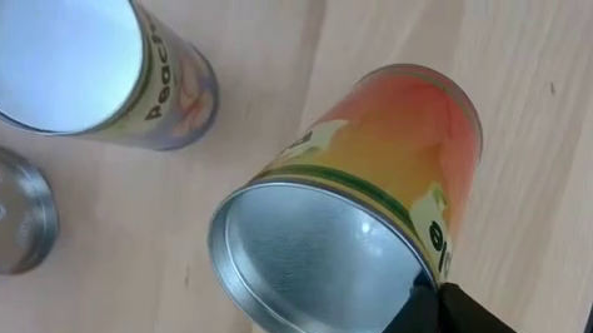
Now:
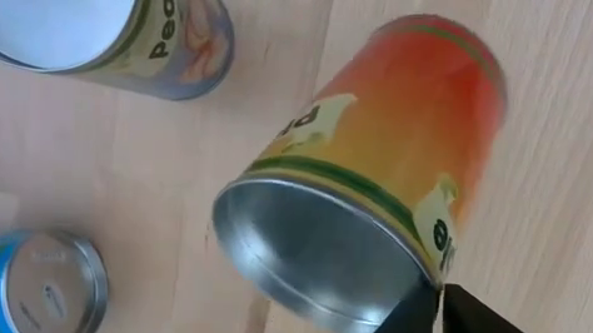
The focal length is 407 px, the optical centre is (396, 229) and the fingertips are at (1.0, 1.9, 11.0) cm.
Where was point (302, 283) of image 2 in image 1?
[289, 310]
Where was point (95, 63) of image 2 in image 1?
[101, 126]
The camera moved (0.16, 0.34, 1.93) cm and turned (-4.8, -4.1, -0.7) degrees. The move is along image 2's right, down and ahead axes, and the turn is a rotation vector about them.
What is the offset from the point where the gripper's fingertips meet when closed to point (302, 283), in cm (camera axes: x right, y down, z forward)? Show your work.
Same point in image 1: (289, 310)
Lens distortion: small
Without the rotation = (289, 310) rotated by (4.8, 4.1, 0.7) degrees = (320, 273)
Parallax in x = 320 - 302 = 18 px
Pixels from centre = 320 - 396 = -76 px
Depth = (focal length · move right - pixels from centre · move ahead) / parallax = (407 · 0.16 - (-76) · 1.93) / 18 = (65.12 - (-146.68)) / 18 = 211.8 / 18 = 11.8 cm
Right of the camera = (x - centre x) · depth / focal length = (302 - 396) · 11.8 / 407 = -2.7 cm
Down from the camera = (y - centre y) · depth / focal length = (283 - 229) · 11.8 / 407 = 1.6 cm
From the fingertips = (right, down, depth) - fingertips = (-2.7, 1.6, 11.8) - (1.0, 1.9, 11.0) = (-3.7, -0.3, 0.8) cm
Between the fingers? maybe
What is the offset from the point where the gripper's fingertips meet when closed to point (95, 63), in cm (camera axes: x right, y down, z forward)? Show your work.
Same point in image 1: (101, 126)
Lens distortion: small
Without the rotation = (101, 126) rotated by (4.8, 4.1, 0.7) degrees = (138, 91)
Parallax in x = 138 - 95 = 43 px
Pixels from centre = 138 - 396 = -258 px
Depth = (focal length · move right - pixels from centre · move ahead) / parallax = (407 · 0.16 - (-258) · 1.93) / 43 = (65.12 - (-497.94)) / 43 = 563.06 / 43 = 13.1 cm
Right of the camera = (x - centre x) · depth / focal length = (95 - 396) · 13.1 / 407 = -9.7 cm
Down from the camera = (y - centre y) · depth / focal length = (63 - 229) · 13.1 / 407 = -5.3 cm
From the fingertips = (right, down, depth) - fingertips = (-9.7, -5.3, 13.1) - (1.0, 1.9, 11.0) = (-10.7, -7.2, 2.1) cm
Between the fingers? no
